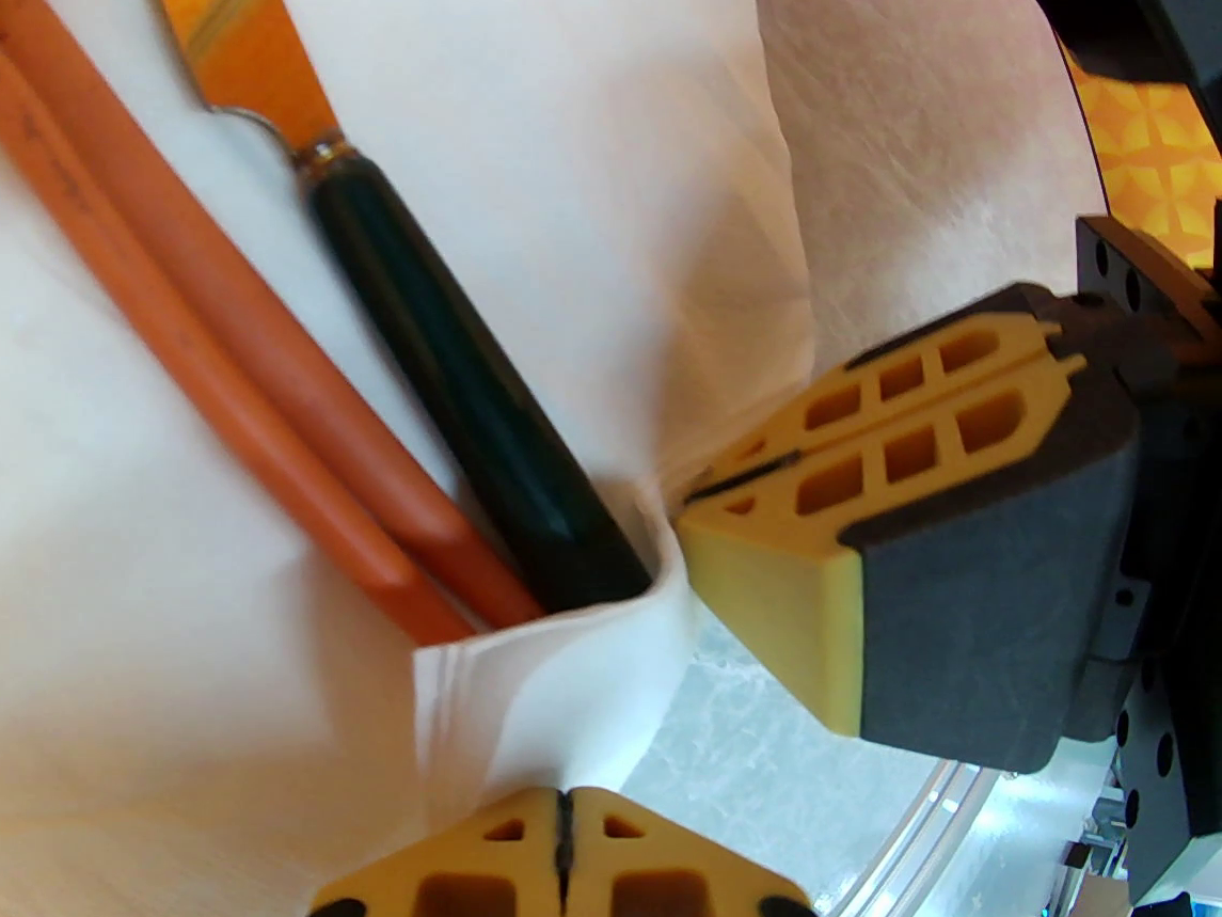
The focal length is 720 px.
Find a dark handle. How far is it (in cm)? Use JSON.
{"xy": [574, 555], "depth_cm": 8.9}
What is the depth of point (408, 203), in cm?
8.5
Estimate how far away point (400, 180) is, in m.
0.084
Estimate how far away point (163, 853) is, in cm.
6.8
